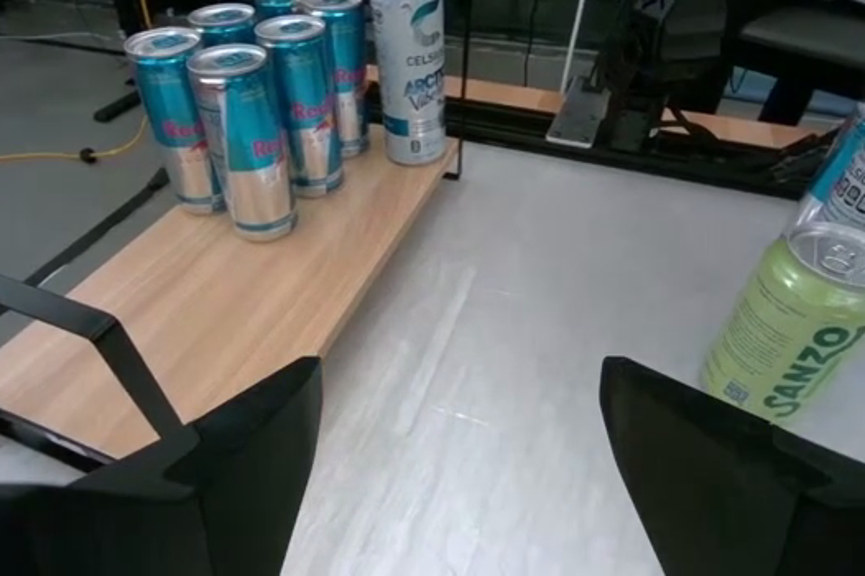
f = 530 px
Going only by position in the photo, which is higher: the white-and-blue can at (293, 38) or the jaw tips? the white-and-blue can at (293, 38)
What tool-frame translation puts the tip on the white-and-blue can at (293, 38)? 93 mm left / 91 mm up / 314 mm forward
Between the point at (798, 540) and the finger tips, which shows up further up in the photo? the finger tips
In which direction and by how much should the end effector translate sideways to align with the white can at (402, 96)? 18 mm left
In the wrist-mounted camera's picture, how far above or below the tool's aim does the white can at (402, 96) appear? 52 mm up
